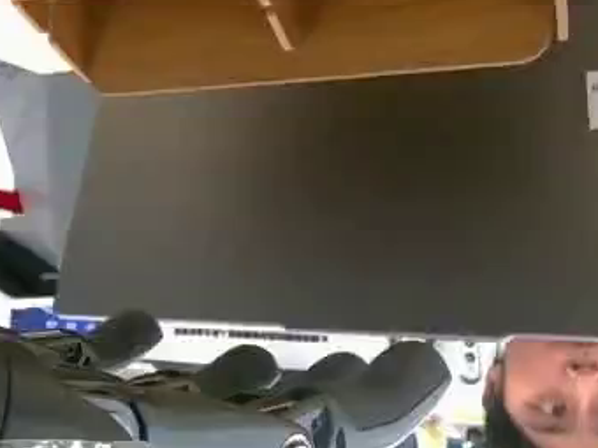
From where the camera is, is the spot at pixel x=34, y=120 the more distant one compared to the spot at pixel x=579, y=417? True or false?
true
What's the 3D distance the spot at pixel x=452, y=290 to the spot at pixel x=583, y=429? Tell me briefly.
~61.4 cm
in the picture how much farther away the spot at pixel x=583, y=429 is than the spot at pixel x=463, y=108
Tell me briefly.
Close to 50.0 cm.
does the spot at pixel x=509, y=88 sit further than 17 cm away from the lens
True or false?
true
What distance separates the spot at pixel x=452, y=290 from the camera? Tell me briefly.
I'd say 33.6 cm.
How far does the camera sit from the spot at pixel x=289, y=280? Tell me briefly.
36.1 cm or so.
